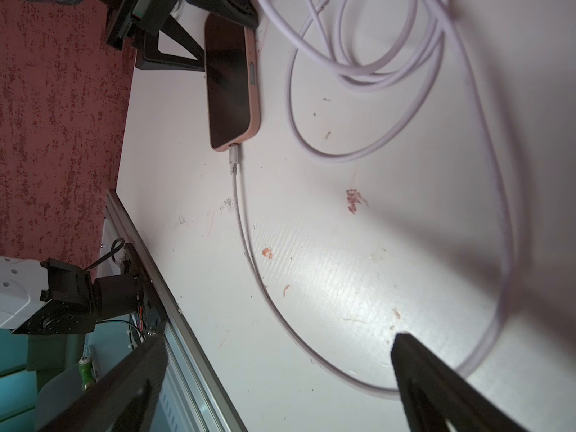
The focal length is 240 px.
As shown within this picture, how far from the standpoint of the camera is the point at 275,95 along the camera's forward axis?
8.50 inches

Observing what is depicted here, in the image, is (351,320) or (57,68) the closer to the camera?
(351,320)

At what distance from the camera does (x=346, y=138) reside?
0.172 meters

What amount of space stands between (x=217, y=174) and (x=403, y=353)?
0.240 m

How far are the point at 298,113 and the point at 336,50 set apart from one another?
0.157 ft

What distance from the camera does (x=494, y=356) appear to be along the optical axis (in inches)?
4.81

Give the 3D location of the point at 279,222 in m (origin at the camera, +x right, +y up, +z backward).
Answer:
(-0.008, -0.005, -0.212)

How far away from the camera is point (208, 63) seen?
26.9 cm

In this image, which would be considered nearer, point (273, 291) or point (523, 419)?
point (523, 419)

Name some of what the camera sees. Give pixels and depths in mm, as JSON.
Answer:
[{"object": "phone", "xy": [228, 82], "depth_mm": 245}, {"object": "port", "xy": [232, 144], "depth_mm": 244}]

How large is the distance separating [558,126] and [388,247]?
3.45 inches

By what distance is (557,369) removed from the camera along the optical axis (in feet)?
0.359

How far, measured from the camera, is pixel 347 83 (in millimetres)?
169

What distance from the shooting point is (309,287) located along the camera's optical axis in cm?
19.2

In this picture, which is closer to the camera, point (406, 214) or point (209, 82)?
point (406, 214)

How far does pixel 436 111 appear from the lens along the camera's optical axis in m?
0.137

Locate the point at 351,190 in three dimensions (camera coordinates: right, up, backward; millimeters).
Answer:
(43, 16, -169)

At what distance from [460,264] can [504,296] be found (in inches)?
0.80
